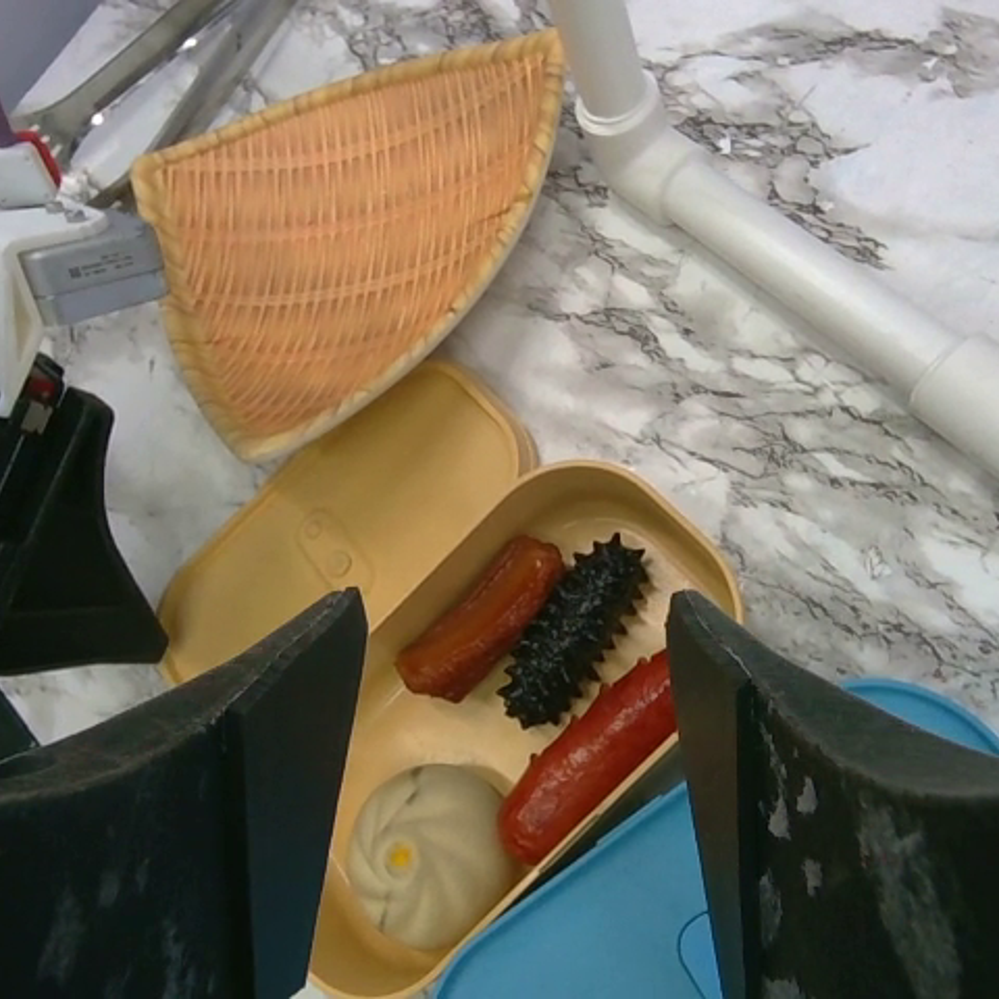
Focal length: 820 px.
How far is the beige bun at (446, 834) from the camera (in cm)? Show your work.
Real size ≈ 5.8 cm
Opposite edges: (367, 914), (495, 786)
Apparent size = √((495 - 367)² + (914 - 786)²) = 181 px
Distance = focal length × real size / apparent size = 820 × 5.8 / 181 = 26.3 cm
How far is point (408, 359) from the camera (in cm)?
31.4
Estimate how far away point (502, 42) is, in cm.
36.1
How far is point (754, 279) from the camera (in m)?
0.314
